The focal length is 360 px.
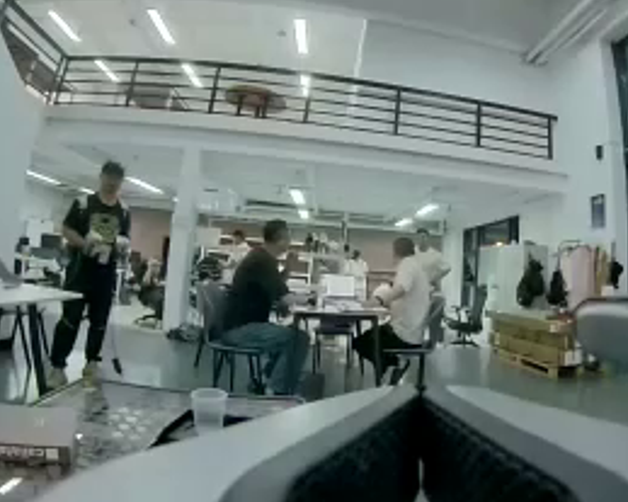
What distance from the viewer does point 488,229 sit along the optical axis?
6.211m

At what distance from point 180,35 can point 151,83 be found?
101.36 inches

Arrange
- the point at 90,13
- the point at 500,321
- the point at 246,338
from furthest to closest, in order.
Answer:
the point at 90,13 → the point at 500,321 → the point at 246,338

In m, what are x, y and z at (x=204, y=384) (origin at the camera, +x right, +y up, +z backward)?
(-0.859, -1.023, -2.845)

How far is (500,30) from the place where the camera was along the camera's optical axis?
442.2 cm

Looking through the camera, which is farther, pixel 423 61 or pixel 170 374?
pixel 423 61

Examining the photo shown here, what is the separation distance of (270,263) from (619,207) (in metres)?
4.019

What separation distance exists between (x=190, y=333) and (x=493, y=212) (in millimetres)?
5154

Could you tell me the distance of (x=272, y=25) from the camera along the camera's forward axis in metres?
5.981

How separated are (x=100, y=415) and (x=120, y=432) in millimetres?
94

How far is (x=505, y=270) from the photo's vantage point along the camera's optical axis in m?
5.147

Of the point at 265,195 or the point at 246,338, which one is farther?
the point at 265,195

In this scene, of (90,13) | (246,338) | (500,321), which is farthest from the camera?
(90,13)

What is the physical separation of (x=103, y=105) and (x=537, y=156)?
234.46 inches

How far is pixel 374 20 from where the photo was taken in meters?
4.784

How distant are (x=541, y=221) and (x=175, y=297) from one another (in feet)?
16.942

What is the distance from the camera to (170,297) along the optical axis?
431.4 cm

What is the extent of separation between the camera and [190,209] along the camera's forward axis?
4.368 metres

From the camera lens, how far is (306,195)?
6.278 meters

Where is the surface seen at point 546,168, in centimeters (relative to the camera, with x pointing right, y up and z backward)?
(316.0, 111.5, -425.6)

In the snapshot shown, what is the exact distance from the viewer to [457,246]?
21.510 feet

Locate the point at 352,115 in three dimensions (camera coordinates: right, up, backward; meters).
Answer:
(0.474, 1.820, -4.700)
